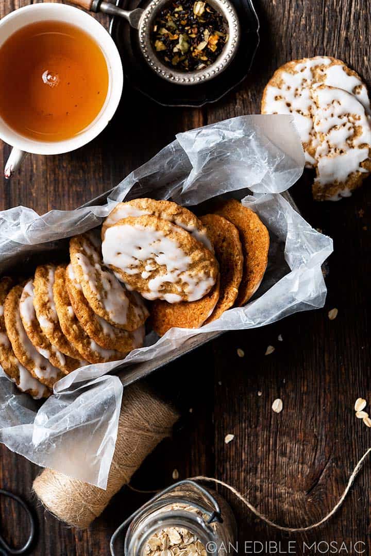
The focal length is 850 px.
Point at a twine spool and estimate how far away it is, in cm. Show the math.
Pixel: (125, 459)
Edge pixels: (56, 516), (164, 403)
Apparent span = √((164 − 56)² + (516 − 403)²) = 156 px
True span ≈ 10.5 cm
Distance from the camera = focal length × true span ÷ apparent span = 850 × 10.5 ÷ 156 = 57.2 cm
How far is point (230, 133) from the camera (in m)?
0.538
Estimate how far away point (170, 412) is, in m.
0.585
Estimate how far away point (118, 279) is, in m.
0.554
